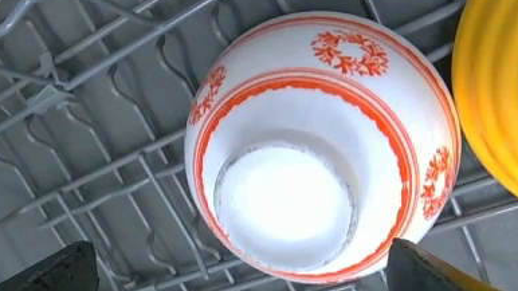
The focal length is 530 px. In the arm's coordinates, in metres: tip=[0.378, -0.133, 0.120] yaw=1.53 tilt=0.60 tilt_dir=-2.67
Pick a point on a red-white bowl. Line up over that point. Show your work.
Red-white bowl: at (317, 165)
Spot straight below the gripper: (268, 214)
Error right in the picture ≈ 0.016 m
Error up in the picture ≈ 0.019 m
Picture right, in the arm's axes = (cos(yaw), sin(yaw)) = (cos(1.53), sin(1.53)) = (0.041, 0.999)
Picture up, in the arm's axes = (-sin(yaw), cos(yaw)) = (-0.999, 0.041)
Move = error right * picture right + error up * picture up = 0.016 * (0.041, 0.999) + 0.019 * (-0.999, 0.041) = (-0.018, 0.017) m
Target = tip + move = (0.378, -0.133) + (-0.018, 0.017) = (0.360, -0.116) m
Length of the move = sqrt((-0.018)^2 + 0.017^2) = 0.025 m
Lined up to begin with (within 0.02 m)? 0.025 >= 0.02, so no
